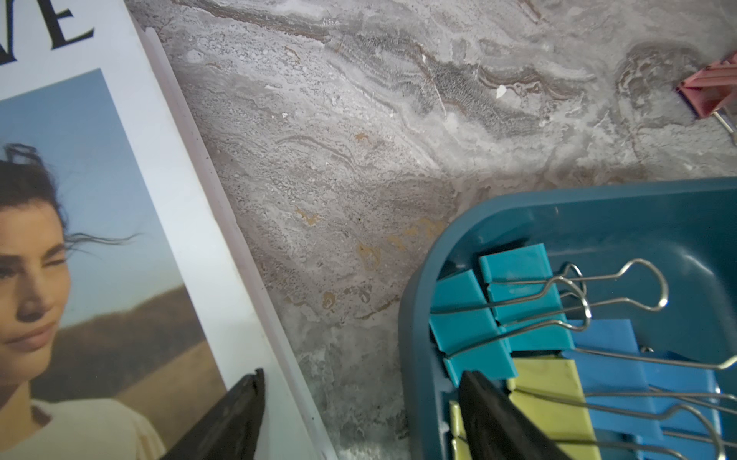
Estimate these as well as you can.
Measured left/right from the fingertips, the yellow clip located at (x=554, y=398) sits nine centimetres right.
In the wrist view, the vertical jog that puts the tool tip in line with the yellow clip located at (x=554, y=398) is three centimetres down.
